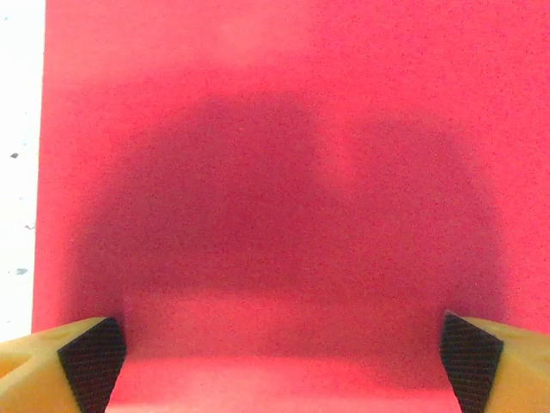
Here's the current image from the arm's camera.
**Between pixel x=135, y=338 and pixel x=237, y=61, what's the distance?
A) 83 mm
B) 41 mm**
A)

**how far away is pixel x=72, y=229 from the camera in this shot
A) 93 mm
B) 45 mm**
A)

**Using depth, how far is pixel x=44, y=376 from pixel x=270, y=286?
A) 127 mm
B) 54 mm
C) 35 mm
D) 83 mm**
B)

